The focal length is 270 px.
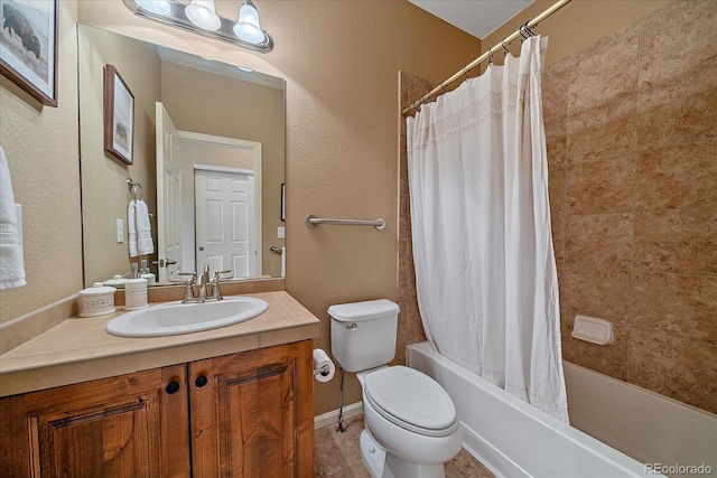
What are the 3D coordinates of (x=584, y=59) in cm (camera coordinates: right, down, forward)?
(130, -103, 155)

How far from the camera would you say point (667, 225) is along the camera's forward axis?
1271 millimetres

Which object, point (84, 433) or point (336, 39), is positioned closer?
point (84, 433)

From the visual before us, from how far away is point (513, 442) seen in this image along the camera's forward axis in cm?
120

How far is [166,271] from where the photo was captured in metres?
1.23

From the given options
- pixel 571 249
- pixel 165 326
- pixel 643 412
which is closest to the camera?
pixel 165 326

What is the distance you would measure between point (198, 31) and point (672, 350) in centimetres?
267

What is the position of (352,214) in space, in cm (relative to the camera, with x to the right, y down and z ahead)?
(-4, -15, 164)

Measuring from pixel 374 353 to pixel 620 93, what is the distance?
6.23 ft

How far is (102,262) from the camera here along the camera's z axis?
1.11 metres

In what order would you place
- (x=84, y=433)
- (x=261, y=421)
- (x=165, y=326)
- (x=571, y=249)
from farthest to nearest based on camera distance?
(x=571, y=249), (x=165, y=326), (x=261, y=421), (x=84, y=433)

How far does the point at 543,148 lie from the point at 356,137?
0.98 meters

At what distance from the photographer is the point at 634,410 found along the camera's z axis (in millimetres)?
1306

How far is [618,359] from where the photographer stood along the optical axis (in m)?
1.42

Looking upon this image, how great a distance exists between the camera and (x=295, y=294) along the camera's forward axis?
149cm

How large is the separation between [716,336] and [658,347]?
20 cm

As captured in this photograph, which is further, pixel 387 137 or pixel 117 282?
pixel 387 137

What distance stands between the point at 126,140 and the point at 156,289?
66 cm

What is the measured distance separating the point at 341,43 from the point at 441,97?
26.6 inches

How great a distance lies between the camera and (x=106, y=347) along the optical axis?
713 mm

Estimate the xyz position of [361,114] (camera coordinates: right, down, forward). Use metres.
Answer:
(0.02, -0.77, 1.66)

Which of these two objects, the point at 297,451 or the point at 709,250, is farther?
the point at 709,250

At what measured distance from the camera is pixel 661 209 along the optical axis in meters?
1.29
